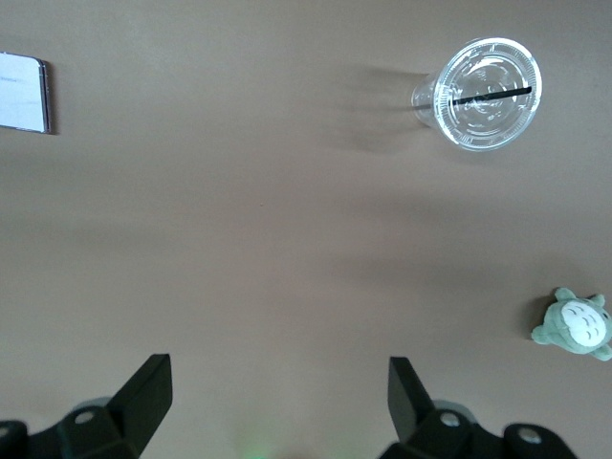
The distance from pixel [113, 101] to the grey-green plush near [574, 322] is 68.2 centimetres.
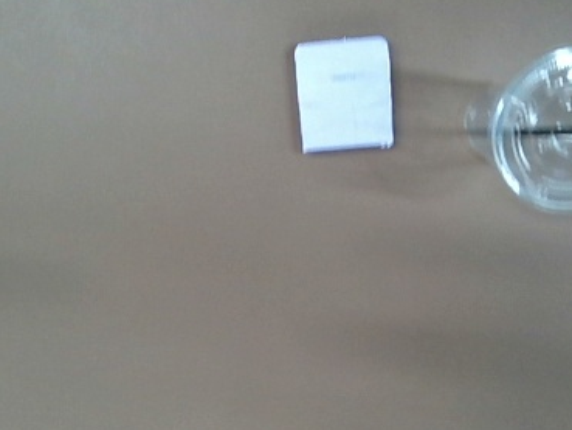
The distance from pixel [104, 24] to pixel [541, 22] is 35.2 centimetres.
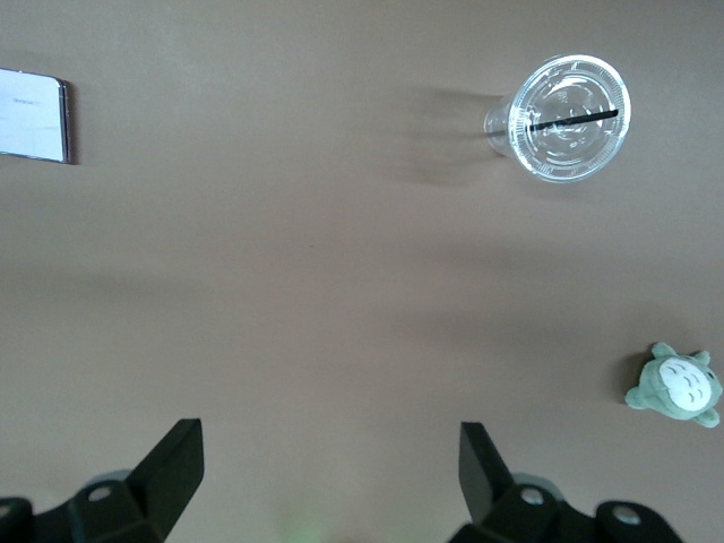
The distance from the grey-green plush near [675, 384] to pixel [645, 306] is 9.8 centimetres.
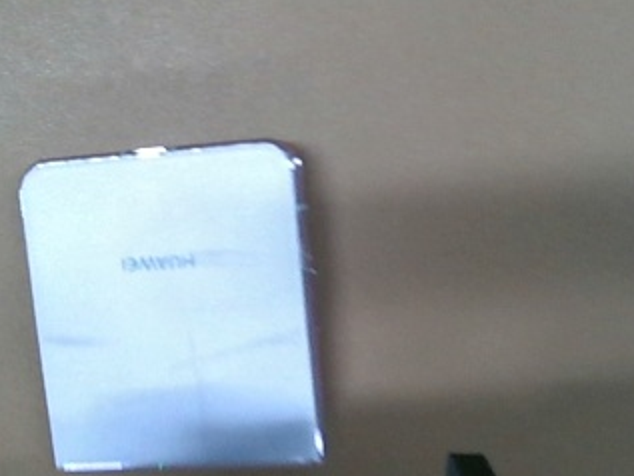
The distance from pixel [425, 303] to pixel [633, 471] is 7.2 centimetres.
